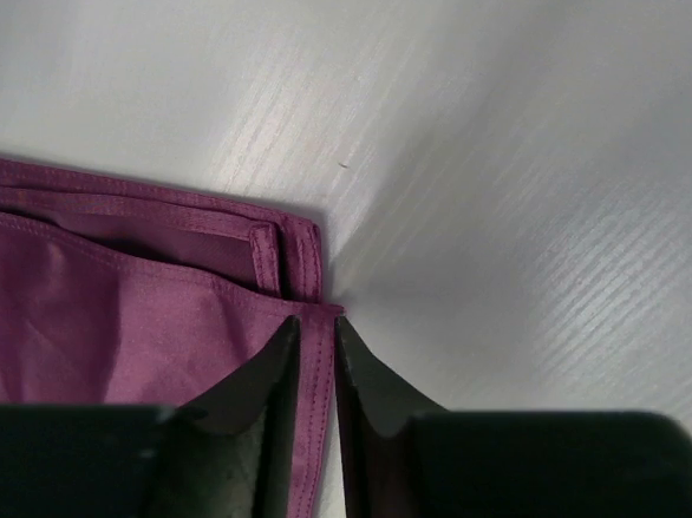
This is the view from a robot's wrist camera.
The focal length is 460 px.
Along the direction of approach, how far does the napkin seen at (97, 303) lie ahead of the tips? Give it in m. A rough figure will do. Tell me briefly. Around 0.03 m forward.
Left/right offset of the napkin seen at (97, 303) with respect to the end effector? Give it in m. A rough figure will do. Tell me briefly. 0.09 m left to line up with the napkin seen at (97, 303).
